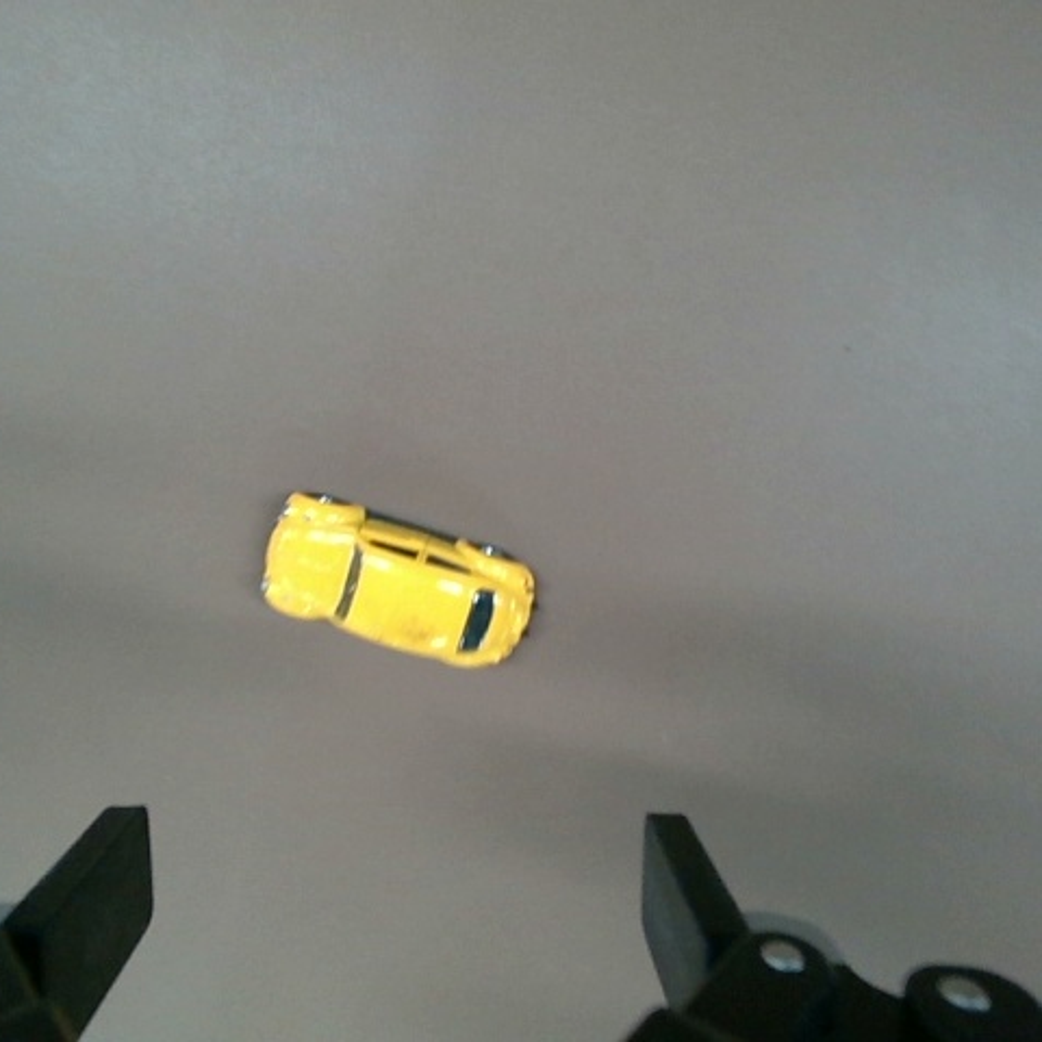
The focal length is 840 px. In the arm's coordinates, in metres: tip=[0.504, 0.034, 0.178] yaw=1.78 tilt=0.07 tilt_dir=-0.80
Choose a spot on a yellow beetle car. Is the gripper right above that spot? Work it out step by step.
Yellow beetle car: pixel (407, 587)
Where the gripper would land: (453, 615)
Error right in the picture ≈ -0.017 m
Error up in the picture ≈ 0.012 m
Picture right, in the arm's axes = (cos(yaw), sin(yaw)) = (cos(1.78), sin(1.78)) = (-0.208, 0.978)
Picture up, in the arm's axes = (-sin(yaw), cos(yaw)) = (-0.978, -0.208)
Move = error right * picture right + error up * picture up = -0.017 * (-0.208, 0.978) + 0.012 * (-0.978, -0.208) = (-0.008, -0.019) m
Target = tip + move = (0.504, 0.034) + (-0.008, -0.019) = (0.496, 0.015) m
Length of the move = sqrt((-0.008)^2 + (-0.019)^2) = 0.021 m
Lined up (within 0.02 m)? 0.021 >= 0.02, so no
